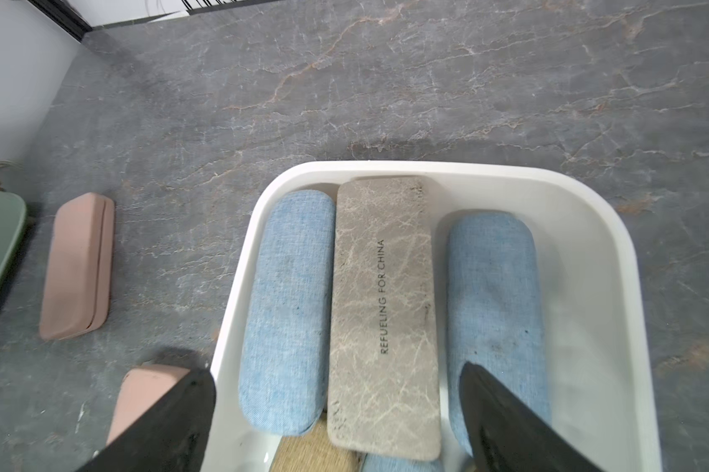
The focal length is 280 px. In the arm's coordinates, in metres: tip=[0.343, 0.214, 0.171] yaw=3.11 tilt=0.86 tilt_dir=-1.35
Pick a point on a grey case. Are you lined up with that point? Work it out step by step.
Grey case: at (384, 314)
Going straight down, the gripper lands at: (377, 360)
Offset right in the image ≈ 0.006 m
Offset up in the image ≈ 0.025 m
Image right, in the arm's axes = (cos(yaw), sin(yaw)) = (cos(3.11), sin(3.11)) = (-1.000, 0.032)
Image up, in the arm's axes = (-sin(yaw), cos(yaw)) = (-0.032, -1.000)
Move = offset right × image right + offset up × image up = 0.006 × (-1.000, 0.032) + 0.025 × (-0.032, -1.000) = (-0.007, -0.025) m
Goal = tip + move = (0.343, 0.214) + (-0.007, -0.025) = (0.336, 0.189) m
Length of the move = √((-0.007)² + (-0.025)²) = 0.026 m
Lined up (within 0.02 m)? 0.026 ≥ 0.02, so no
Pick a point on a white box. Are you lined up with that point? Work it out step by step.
White box: at (594, 240)
Going straight down, the gripper lands at: (377, 360)
Offset right in the image ≈ 0.130 m
Offset up in the image ≈ 0.063 m
Image right, in the arm's axes = (cos(yaw), sin(yaw)) = (cos(3.11), sin(3.11)) = (-1.000, 0.032)
Image up, in the arm's axes = (-sin(yaw), cos(yaw)) = (-0.032, -1.000)
Move = offset right × image right + offset up × image up = 0.130 × (-1.000, 0.032) + 0.063 × (-0.032, -1.000) = (-0.132, -0.059) m
Goal = tip + move = (0.343, 0.214) + (-0.132, -0.059) = (0.211, 0.155) m
Length of the move = √((-0.132)² + (-0.059)²) = 0.145 m
Lined up (within 0.02 m)? 0.145 ≥ 0.02, so no
